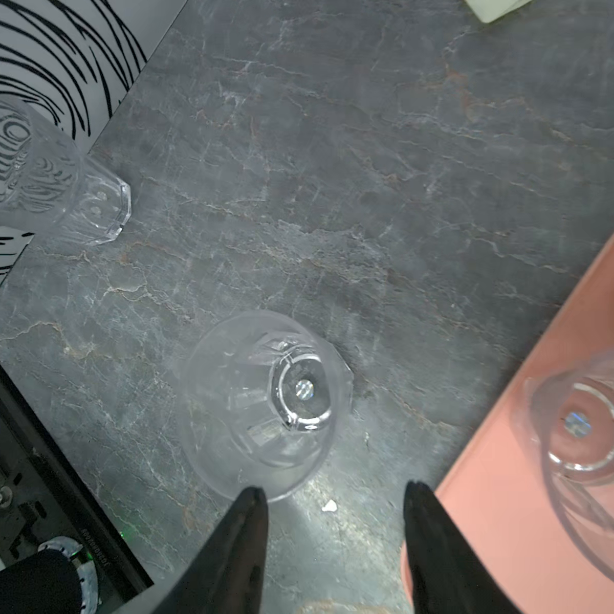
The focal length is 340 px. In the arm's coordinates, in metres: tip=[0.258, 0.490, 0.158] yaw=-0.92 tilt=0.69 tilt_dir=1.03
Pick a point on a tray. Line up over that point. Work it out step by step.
Tray: at (507, 510)
Spot straight below the gripper: (392, 422)
Error right in the image ≈ 0.067 m
Error up in the image ≈ -0.045 m
Image right, in the arm's axes = (cos(yaw), sin(yaw)) = (cos(-0.92), sin(-0.92)) = (0.606, -0.796)
Image up, in the arm's axes = (-sin(yaw), cos(yaw)) = (0.796, 0.606)
Move = error right · image right + error up · image up = 0.067 · (0.606, -0.796) + (-0.045) · (0.796, 0.606) = (0.005, -0.081) m
New position = tip + move = (0.258, 0.490) + (0.005, -0.081) = (0.263, 0.409) m
Length of the move = √(0.005² + (-0.081)²) = 0.081 m
Lined up before moving (within 0.02 m)? 0.081 ≥ 0.02, so no
